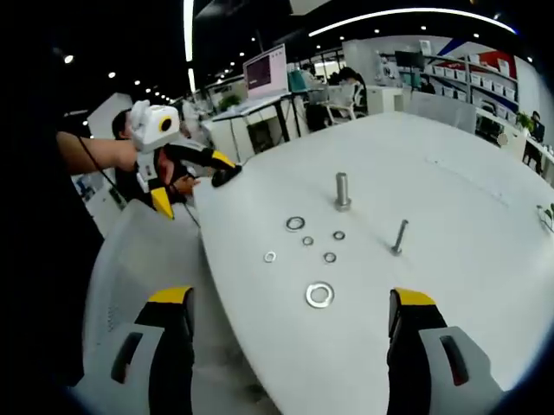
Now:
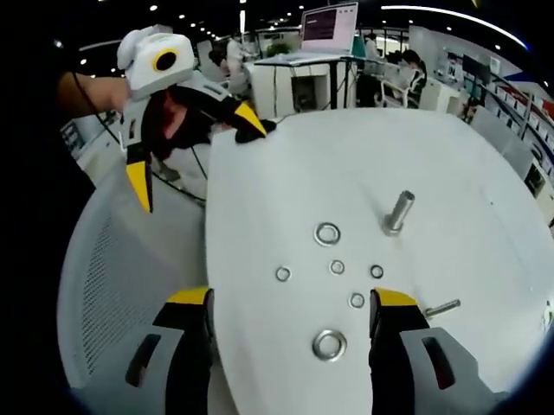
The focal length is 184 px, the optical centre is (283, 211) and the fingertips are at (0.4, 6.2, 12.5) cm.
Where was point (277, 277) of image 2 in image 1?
[265, 261]
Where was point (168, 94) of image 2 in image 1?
[162, 152]
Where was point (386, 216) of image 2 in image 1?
[336, 199]
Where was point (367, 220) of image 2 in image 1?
[322, 206]
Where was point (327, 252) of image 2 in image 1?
[297, 234]
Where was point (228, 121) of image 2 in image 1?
[209, 164]
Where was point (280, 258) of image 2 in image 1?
[264, 248]
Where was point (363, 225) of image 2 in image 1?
[320, 210]
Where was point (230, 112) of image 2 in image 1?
[209, 158]
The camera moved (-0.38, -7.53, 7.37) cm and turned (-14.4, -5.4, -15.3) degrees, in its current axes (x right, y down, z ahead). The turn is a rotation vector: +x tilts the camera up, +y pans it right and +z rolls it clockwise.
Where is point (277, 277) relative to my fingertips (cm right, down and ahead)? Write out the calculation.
Same point in image 1: (265, 261)
Lens distortion: small
Without the rotation = (265, 261) rotated by (14.4, 5.4, 15.3) degrees = (277, 210)
Shift in y = 210 - 277 = -67 px
Pixels from centre = 210 - 211 = -1 px
Depth = (focal length * move down - pixels from centre * move ahead) / shift = (184 * (-7.53) - (-1) * 7.37) / (-67) = (-1385.52 - (-7.37)) / (-67) = -1378.15 / (-67) = 20.6 cm
Right of the camera ≈ -0.7 cm
Down from the camera ≈ 7.8 cm
From the fingertips = (right, down, depth) - fingertips = (-0.7, 7.8, 20.6) - (0.4, 6.2, 12.5) = (-1.1, 1.6, 8.1) cm
Between the fingers? no
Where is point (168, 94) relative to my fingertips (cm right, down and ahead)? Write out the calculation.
Same point in image 1: (162, 152)
Lens distortion: too large to triangulate
Depth by eye ≈ 13.9 cm
Right of the camera ≈ -12.4 cm
Down from the camera ≈ -12.7 cm
From the fingertips = (right, down, depth) - fingertips = (-12.4, -12.7, 13.9) - (0.4, 6.2, 12.5) = (-12.8, -18.9, 1.4) cm
Between the fingers? no
